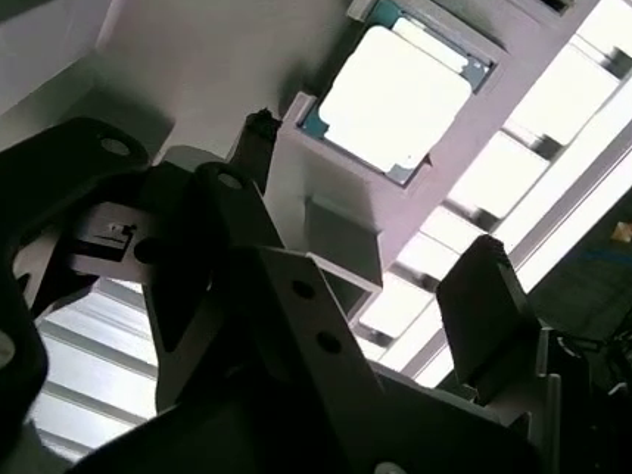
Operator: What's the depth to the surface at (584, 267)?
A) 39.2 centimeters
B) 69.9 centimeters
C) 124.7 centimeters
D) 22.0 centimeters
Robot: C
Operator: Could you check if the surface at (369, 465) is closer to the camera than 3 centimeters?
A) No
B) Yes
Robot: A
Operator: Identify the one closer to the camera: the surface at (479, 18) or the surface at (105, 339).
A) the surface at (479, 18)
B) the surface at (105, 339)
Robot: A
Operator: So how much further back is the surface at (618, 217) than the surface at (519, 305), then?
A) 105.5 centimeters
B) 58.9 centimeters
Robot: A
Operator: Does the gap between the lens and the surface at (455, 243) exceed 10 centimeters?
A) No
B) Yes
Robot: B
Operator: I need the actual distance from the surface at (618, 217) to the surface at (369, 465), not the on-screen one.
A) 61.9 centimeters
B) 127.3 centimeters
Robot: B
